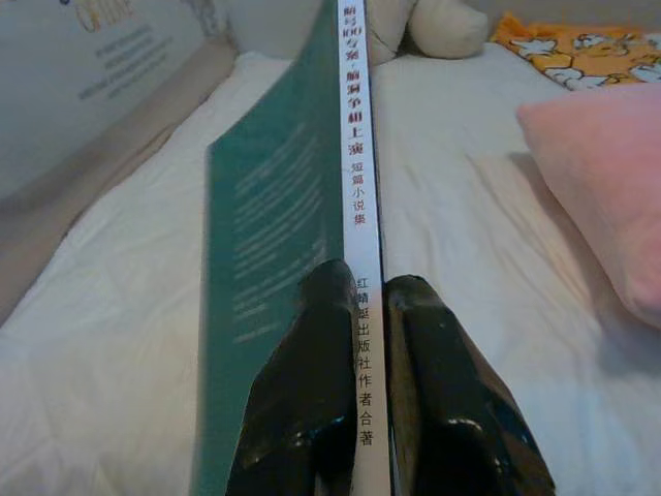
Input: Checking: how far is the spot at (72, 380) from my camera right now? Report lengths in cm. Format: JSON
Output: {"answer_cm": 36.5}
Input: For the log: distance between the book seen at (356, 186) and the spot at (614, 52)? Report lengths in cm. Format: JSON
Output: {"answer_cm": 124.7}
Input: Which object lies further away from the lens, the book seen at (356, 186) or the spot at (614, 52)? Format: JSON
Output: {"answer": "spot at (614, 52)"}
